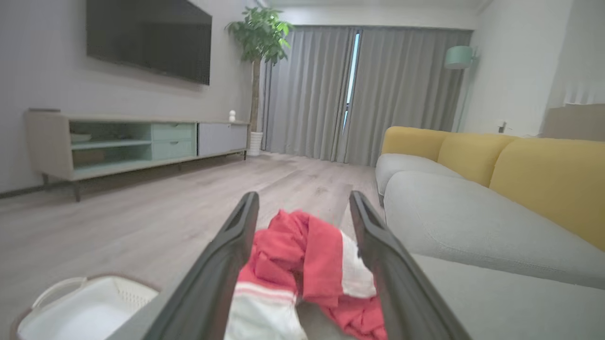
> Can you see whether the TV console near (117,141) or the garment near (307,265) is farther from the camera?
TV console
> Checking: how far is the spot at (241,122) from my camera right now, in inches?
107.9
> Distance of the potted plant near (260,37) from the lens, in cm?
286.2
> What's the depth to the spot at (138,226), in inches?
45.1
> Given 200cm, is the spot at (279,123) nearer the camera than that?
no
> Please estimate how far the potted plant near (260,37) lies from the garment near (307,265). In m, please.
3.252
